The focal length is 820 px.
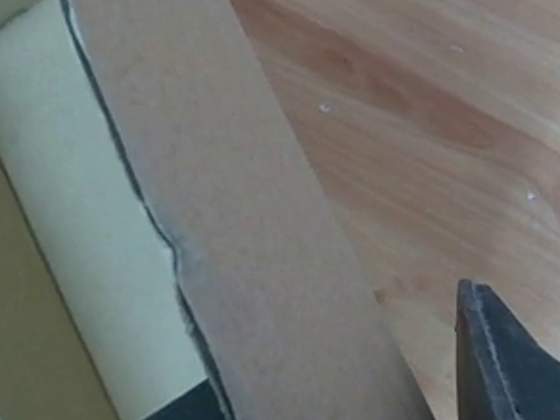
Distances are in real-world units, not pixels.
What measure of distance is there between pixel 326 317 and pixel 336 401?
0.037 feet

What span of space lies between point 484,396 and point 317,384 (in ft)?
0.06

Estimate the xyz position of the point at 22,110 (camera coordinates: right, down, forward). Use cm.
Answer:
(-8.2, -3.2, 28.1)

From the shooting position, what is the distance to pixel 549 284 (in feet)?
0.77

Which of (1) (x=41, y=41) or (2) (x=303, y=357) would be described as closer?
(2) (x=303, y=357)

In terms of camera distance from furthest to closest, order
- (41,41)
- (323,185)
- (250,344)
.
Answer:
(41,41)
(323,185)
(250,344)

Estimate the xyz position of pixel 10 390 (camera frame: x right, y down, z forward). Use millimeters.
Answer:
(-75, 51, 248)

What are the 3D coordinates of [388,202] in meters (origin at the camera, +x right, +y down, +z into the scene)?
(0.034, -0.002, 0.250)

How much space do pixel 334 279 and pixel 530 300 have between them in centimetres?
14.7

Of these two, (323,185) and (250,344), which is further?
(323,185)

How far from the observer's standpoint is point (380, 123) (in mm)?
252

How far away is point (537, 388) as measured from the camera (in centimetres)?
8.9

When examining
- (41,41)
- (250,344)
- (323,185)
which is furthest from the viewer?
(41,41)

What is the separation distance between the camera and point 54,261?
0.28 m

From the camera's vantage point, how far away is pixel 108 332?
27.2 centimetres

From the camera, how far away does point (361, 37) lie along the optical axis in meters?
0.26

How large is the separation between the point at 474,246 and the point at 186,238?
16.8 cm

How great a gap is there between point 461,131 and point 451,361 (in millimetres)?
69

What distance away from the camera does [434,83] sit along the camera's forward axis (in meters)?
0.25

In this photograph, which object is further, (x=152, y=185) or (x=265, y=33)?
(x=265, y=33)

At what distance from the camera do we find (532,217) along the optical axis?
237 mm

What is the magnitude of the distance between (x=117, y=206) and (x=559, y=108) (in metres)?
0.14

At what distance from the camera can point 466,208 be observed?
24.3 cm
